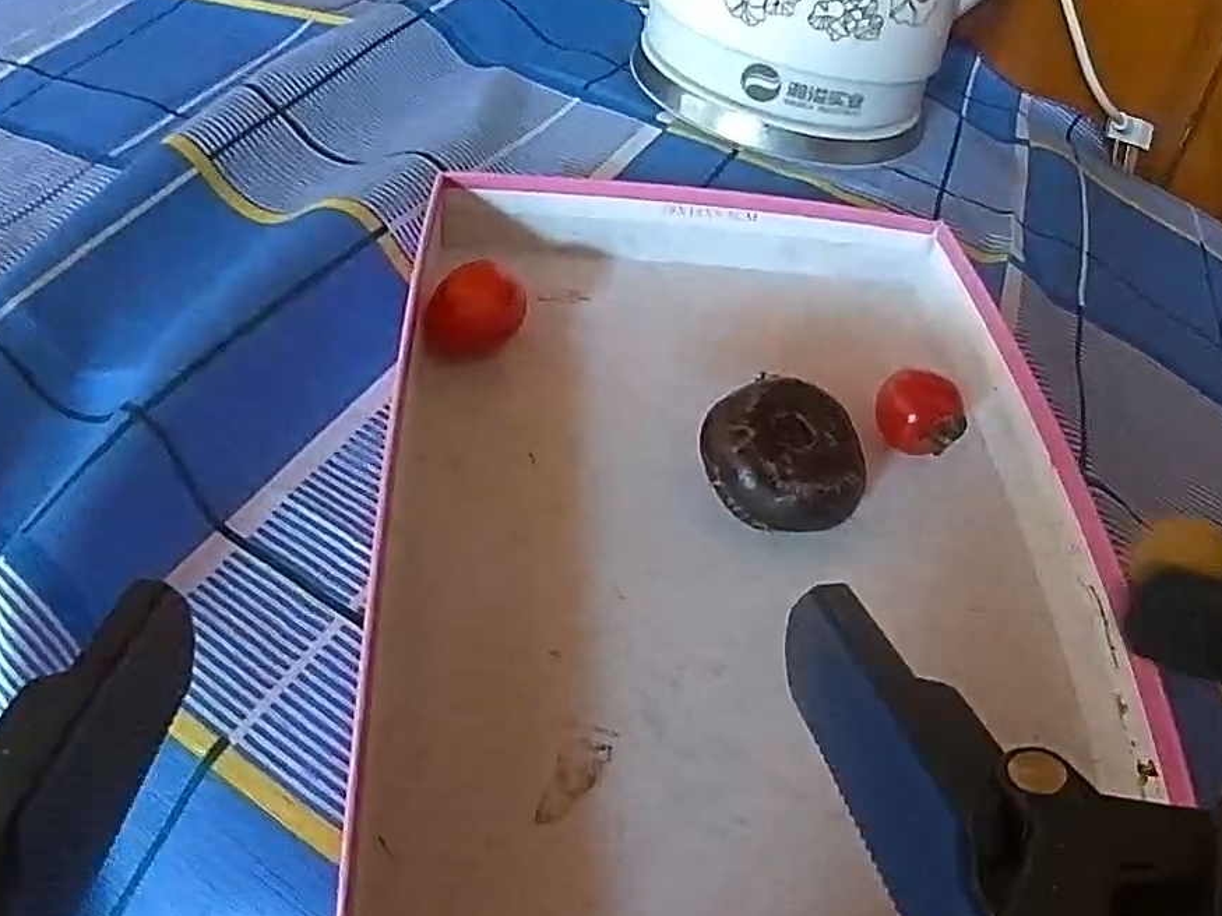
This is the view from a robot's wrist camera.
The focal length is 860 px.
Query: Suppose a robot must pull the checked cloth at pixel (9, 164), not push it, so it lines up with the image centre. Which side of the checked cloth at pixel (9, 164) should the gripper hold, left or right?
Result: right
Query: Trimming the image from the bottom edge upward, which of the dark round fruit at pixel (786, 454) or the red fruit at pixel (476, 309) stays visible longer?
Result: the red fruit
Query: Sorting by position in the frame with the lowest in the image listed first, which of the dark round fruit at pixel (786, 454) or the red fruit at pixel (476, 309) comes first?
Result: the dark round fruit
